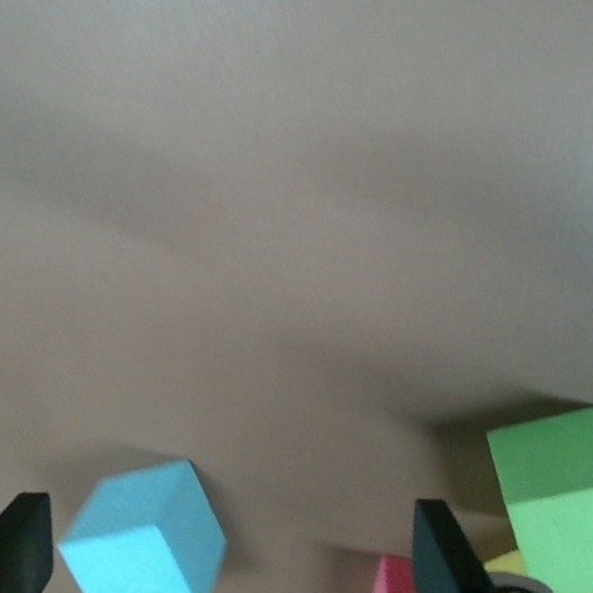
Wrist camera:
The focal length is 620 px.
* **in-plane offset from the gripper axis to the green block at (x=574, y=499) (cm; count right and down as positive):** [14, 4]
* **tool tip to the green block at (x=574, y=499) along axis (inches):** 4
